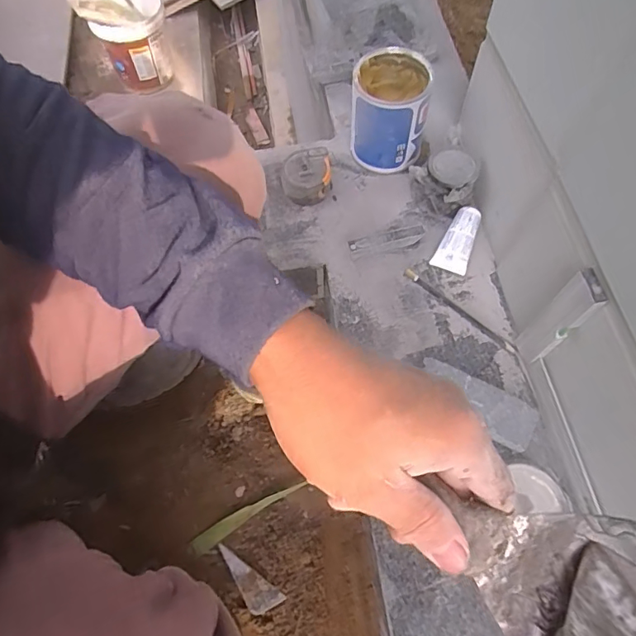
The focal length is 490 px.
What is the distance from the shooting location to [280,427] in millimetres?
202

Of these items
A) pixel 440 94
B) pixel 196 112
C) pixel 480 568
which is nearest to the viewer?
pixel 480 568

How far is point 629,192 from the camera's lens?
652 mm

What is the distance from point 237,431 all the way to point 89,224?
0.447 m

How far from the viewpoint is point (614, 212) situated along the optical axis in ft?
2.196

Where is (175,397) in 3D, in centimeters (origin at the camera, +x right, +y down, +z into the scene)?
(-19.4, 10.9, 66.8)

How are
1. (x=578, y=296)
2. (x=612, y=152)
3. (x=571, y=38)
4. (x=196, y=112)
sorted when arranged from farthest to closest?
(x=612, y=152)
(x=571, y=38)
(x=578, y=296)
(x=196, y=112)

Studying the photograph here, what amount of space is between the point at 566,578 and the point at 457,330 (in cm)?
38.9

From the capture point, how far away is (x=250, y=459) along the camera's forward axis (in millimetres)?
620

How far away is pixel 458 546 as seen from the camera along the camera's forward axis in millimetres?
212

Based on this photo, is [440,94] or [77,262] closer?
[77,262]

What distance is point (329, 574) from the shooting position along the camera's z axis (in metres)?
0.572

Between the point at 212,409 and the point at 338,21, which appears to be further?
the point at 338,21

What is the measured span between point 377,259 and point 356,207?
0.095 meters

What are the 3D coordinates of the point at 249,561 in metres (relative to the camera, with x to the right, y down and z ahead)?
(-0.081, 0.287, 0.579)

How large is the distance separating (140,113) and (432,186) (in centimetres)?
41.4

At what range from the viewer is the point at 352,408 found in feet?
0.637

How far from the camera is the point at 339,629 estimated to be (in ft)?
1.813

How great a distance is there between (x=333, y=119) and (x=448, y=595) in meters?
0.665

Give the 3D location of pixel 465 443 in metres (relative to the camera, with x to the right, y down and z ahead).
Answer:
(0.059, 0.051, 0.197)

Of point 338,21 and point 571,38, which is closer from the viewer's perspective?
point 571,38

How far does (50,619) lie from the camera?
8.46 inches

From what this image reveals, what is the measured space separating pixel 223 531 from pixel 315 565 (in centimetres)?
11.7
